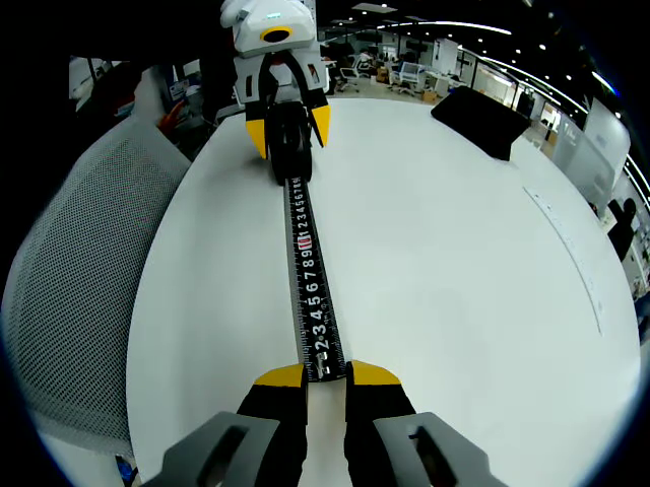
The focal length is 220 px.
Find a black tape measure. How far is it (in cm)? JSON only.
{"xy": [323, 360], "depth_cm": 11.6}
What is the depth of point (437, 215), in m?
0.196
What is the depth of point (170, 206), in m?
0.234
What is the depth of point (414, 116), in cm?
37.8
